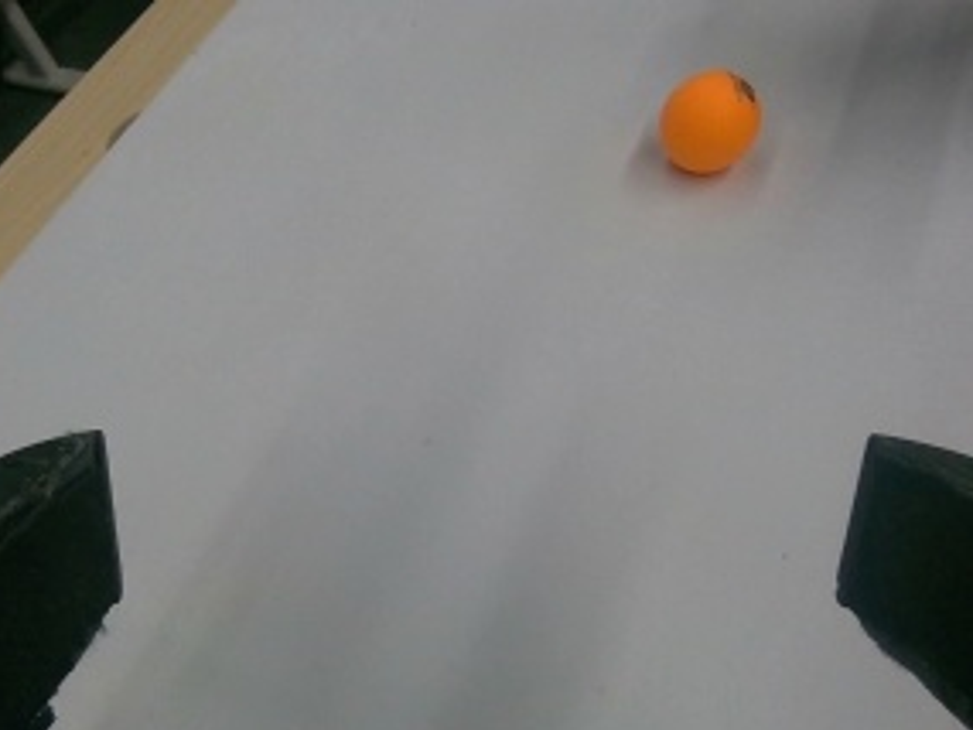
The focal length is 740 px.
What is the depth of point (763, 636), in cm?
22.8
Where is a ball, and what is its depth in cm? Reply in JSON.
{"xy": [711, 121], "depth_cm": 29.7}
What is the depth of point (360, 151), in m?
0.381
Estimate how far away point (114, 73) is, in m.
0.503
